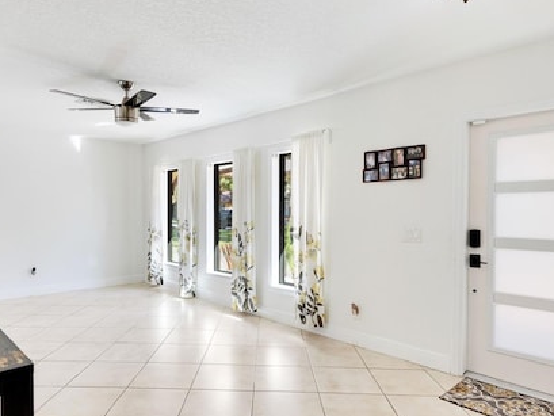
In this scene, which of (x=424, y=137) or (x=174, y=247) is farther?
(x=174, y=247)

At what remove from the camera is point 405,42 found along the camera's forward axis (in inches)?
111

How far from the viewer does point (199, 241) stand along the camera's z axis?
5649 millimetres

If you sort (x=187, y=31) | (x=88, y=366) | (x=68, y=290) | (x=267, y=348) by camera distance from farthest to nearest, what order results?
(x=68, y=290), (x=267, y=348), (x=88, y=366), (x=187, y=31)

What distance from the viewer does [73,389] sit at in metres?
2.69

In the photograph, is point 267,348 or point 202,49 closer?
point 202,49

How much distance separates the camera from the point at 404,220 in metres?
3.48

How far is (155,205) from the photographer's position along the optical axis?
21.0ft

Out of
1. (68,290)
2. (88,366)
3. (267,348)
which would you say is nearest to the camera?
(88,366)

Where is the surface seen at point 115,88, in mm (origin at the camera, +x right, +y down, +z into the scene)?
(-1576, -1155, 3598)

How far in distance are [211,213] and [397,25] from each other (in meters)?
3.80

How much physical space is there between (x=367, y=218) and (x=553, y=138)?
4.94 feet

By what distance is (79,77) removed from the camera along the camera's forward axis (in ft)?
10.8

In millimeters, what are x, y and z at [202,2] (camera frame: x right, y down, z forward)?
(-435, -1177, 2173)

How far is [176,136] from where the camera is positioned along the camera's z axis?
603cm

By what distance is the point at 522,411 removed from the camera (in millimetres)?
2648

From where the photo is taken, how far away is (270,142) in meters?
4.67

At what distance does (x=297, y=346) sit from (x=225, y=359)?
0.77 m

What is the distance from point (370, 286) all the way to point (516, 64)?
2121 mm

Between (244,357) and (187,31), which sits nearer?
(187,31)

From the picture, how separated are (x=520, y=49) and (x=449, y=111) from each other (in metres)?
0.60

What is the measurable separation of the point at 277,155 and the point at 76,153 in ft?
11.5

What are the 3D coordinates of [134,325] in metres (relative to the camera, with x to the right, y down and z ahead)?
(-1.65, 1.36, 4.24)
